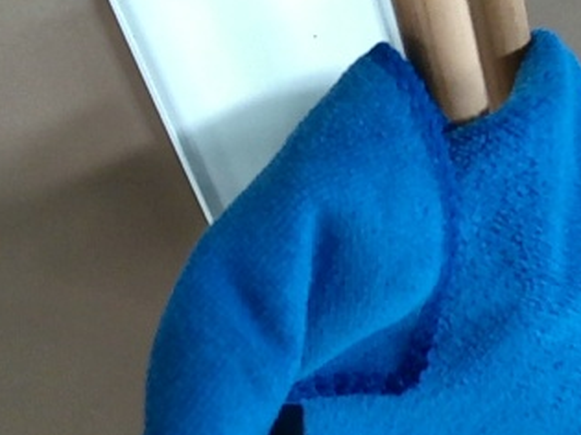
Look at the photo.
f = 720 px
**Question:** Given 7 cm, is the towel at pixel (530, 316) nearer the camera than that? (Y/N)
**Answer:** N

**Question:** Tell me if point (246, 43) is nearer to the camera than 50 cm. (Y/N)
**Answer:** Y

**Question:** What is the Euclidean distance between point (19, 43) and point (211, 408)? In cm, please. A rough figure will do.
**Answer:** ~17 cm

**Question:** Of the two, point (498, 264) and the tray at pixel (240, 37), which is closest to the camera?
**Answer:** point (498, 264)

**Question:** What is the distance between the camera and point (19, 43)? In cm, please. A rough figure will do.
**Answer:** ~23 cm

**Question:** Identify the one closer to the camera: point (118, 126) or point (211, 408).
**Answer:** point (211, 408)

